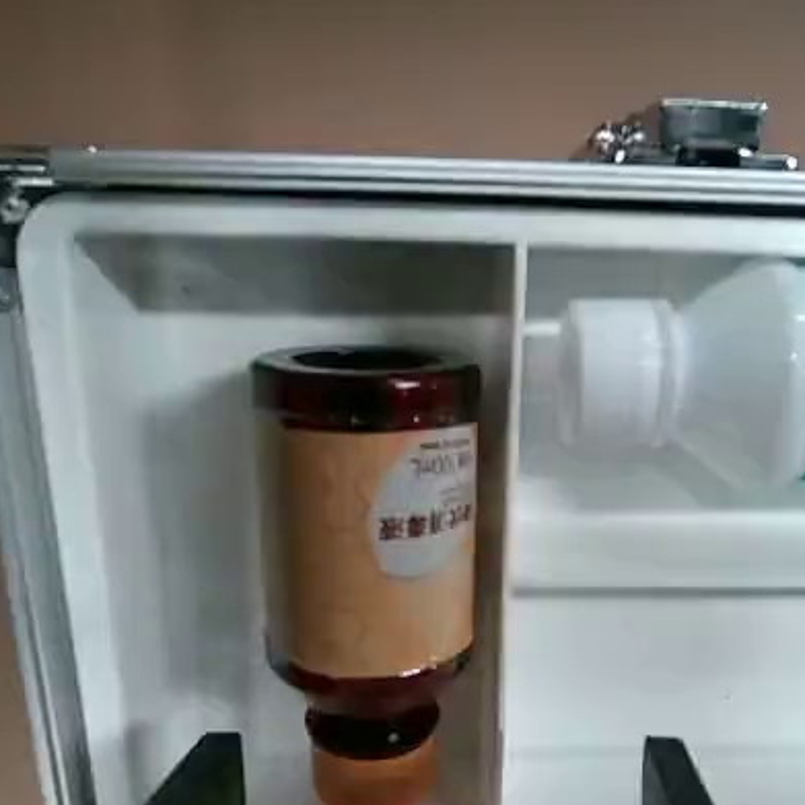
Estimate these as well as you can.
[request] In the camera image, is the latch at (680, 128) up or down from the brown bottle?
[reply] Up
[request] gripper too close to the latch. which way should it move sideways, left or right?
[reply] Left
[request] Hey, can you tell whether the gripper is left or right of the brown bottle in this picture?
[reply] Right
